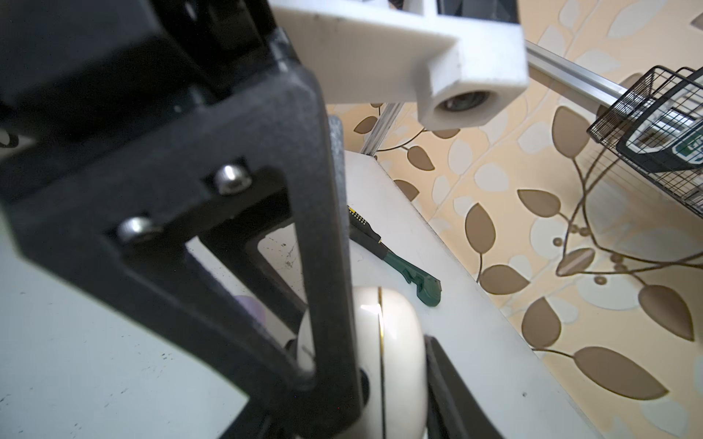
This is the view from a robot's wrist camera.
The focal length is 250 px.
Input: How far from the camera would you say the point at <512, 141> is in millimeters?
Output: 567 mm
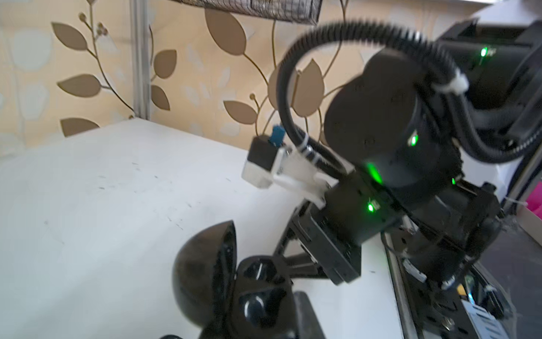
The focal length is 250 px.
Input: How far from the camera would you say the point at <305, 103> is in millimeters?
Output: 664 mm
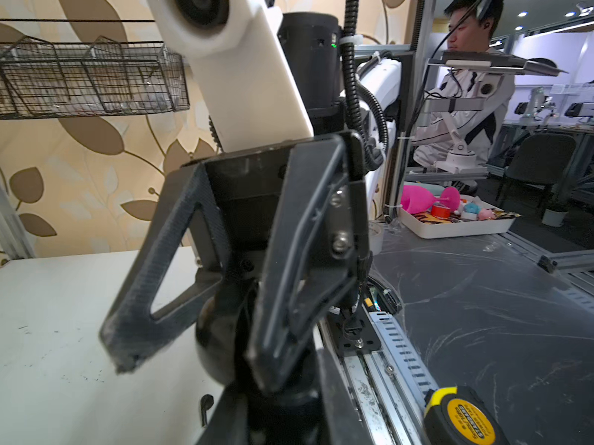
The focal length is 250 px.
Input: How far from the camera would you say the point at <69, 305> is in millimeters?
Output: 453 mm
